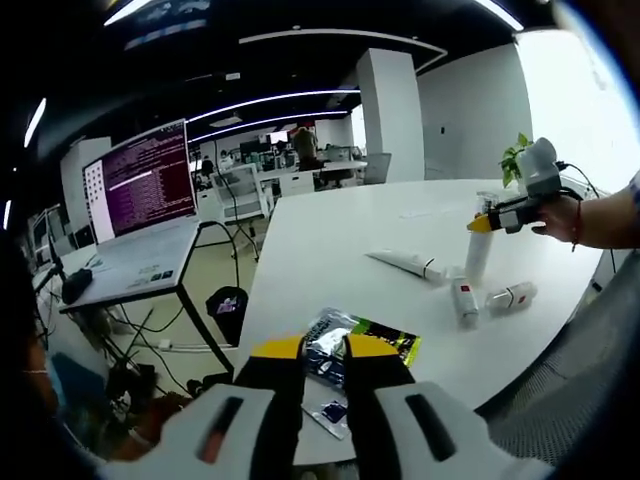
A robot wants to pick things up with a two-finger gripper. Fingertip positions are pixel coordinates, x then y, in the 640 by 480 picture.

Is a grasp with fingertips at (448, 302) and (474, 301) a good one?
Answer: Yes

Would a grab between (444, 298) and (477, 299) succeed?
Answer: Yes

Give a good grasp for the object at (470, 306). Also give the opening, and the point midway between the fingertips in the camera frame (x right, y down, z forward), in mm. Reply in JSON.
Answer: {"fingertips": [[443, 304], [480, 303]], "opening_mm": 70, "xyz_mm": [222, 102, 275]}

